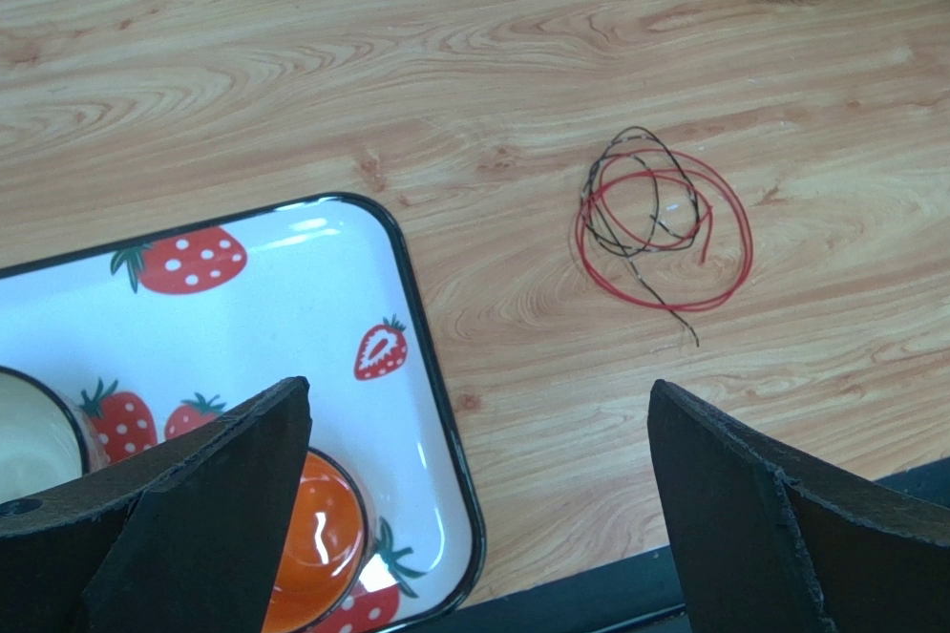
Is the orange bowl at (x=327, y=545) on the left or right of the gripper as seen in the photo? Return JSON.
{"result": "left"}
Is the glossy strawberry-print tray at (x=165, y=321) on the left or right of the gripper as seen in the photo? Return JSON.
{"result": "left"}
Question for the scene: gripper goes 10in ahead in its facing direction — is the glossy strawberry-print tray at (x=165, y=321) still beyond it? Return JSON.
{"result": false}
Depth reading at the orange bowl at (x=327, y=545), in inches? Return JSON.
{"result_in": 11.2}
